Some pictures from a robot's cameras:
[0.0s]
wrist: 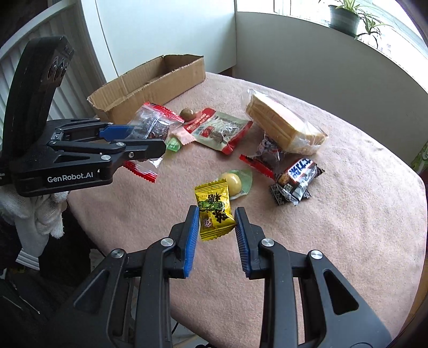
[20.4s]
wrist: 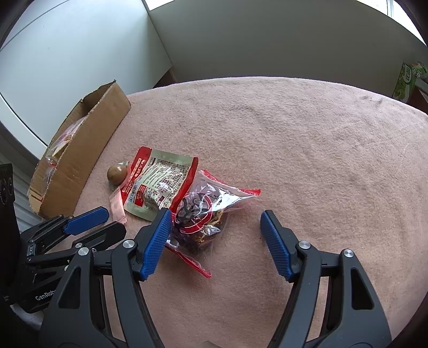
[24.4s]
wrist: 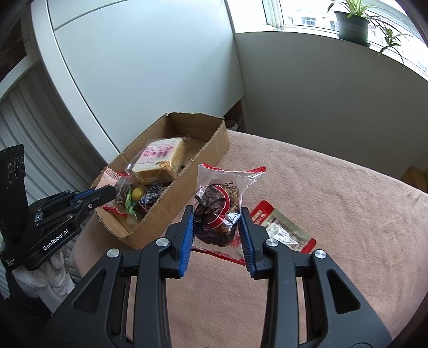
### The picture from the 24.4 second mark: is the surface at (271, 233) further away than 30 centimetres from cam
no

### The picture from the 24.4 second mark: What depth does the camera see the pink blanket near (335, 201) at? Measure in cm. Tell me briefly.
Close to 19.9 centimetres.

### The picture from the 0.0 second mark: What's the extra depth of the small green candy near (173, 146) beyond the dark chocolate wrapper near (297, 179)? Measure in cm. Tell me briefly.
6.8 centimetres.

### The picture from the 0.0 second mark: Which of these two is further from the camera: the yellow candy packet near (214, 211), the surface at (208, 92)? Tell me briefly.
The surface at (208, 92).

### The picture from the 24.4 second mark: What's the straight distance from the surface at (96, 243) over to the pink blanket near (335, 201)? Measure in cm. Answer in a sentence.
My estimate is 43.1 centimetres.

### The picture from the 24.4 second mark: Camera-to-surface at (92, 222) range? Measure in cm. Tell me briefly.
Looks like 28.0 centimetres.

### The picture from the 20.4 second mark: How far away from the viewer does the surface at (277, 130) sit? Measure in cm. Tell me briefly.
16.0 centimetres from the camera.

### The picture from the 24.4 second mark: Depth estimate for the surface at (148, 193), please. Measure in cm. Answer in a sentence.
The surface at (148, 193) sits about 25.4 centimetres away.

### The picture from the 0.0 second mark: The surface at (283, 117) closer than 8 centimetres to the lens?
no

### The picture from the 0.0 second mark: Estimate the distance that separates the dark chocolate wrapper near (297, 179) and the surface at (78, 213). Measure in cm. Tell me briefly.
Estimated: 29.9 centimetres.

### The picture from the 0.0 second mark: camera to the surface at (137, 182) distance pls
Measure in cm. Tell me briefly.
Estimated at 20.5 centimetres.

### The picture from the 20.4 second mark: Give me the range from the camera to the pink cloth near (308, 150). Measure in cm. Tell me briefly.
14.0 centimetres or so.

